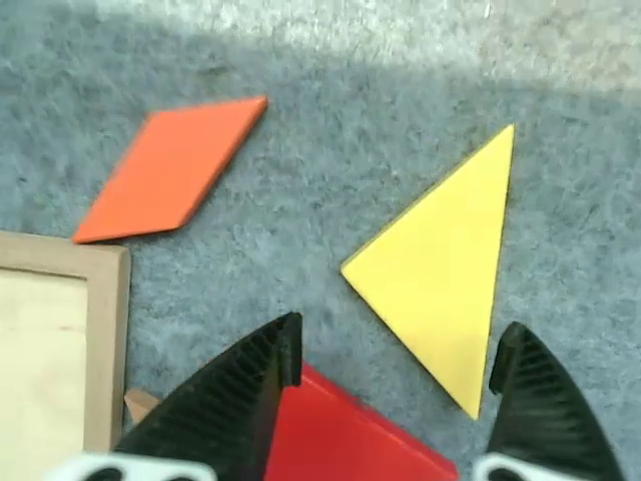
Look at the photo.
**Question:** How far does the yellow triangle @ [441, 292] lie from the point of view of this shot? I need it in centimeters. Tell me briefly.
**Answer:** About 14.4 cm from the camera.

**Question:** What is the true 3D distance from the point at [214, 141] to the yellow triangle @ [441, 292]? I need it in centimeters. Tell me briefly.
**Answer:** Around 8.5 cm, point to point.

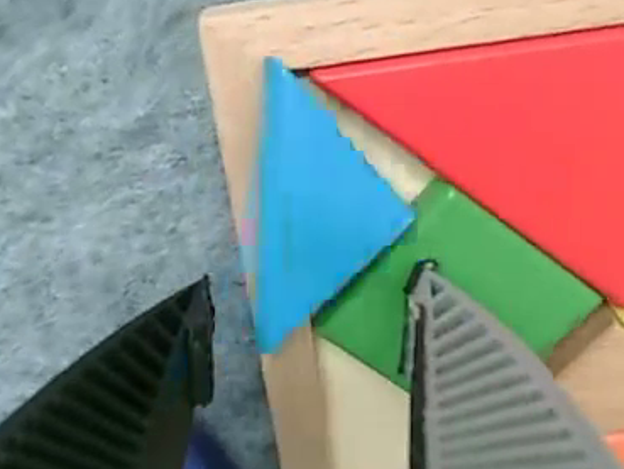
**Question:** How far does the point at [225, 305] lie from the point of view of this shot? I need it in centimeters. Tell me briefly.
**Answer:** About 14.2 cm from the camera.

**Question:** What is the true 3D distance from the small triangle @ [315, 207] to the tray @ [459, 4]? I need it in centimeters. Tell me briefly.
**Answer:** Around 3.6 cm, point to point.

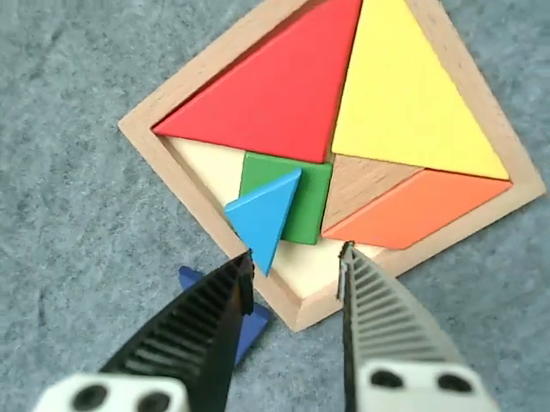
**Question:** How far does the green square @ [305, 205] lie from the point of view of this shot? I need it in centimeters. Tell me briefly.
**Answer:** About 15.8 cm from the camera.

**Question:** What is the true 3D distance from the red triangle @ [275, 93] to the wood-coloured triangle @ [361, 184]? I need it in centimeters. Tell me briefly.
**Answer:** Around 4.8 cm, point to point.

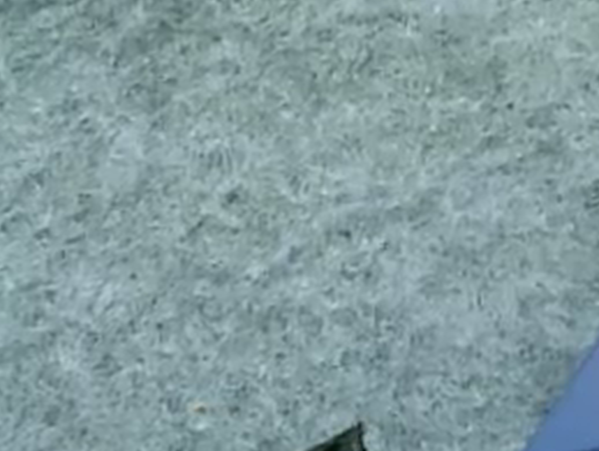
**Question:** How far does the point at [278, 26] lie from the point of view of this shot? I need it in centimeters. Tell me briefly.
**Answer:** About 17.7 cm from the camera.

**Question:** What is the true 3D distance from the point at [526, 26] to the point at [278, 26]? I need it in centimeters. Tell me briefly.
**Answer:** Around 4.1 cm, point to point.

